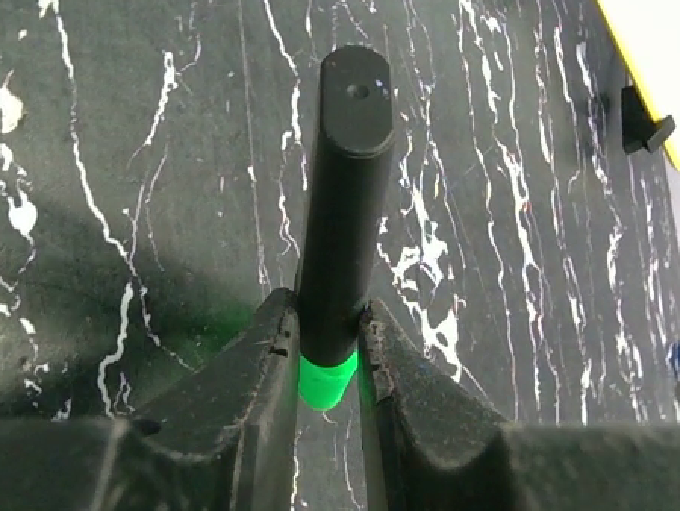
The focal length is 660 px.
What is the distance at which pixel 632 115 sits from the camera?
0.507 meters

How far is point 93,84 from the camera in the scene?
149 mm

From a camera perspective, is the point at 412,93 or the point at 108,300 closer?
the point at 108,300

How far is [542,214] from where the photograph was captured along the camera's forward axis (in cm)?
36.5

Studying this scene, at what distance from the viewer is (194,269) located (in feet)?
0.545

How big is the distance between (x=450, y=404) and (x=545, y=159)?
323 mm

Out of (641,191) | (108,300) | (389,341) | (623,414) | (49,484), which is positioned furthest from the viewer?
(641,191)

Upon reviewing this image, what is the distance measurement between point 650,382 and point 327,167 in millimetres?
477

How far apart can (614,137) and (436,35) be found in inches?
11.20

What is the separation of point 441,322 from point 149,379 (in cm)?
13.7

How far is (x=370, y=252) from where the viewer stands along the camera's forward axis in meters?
0.120

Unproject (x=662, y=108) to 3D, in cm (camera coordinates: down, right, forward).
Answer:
(-11.0, 24.2, 48.6)

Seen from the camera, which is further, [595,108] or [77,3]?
[595,108]

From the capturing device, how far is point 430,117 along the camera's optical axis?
10.90 inches

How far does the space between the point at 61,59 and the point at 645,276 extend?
1.631 feet

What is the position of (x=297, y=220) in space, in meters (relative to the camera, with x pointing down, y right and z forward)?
(-0.011, -0.013, 0.200)

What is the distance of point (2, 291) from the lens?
5.03 inches

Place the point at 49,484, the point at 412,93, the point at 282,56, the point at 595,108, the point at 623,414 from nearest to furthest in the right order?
the point at 49,484 → the point at 282,56 → the point at 412,93 → the point at 623,414 → the point at 595,108

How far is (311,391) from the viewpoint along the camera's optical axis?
0.162 metres

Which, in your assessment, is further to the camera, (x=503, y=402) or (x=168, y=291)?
(x=503, y=402)

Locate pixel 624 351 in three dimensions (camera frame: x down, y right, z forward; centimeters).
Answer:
(6.6, 19.6, 45.3)

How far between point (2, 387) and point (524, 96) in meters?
0.319

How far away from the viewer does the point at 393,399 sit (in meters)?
0.089
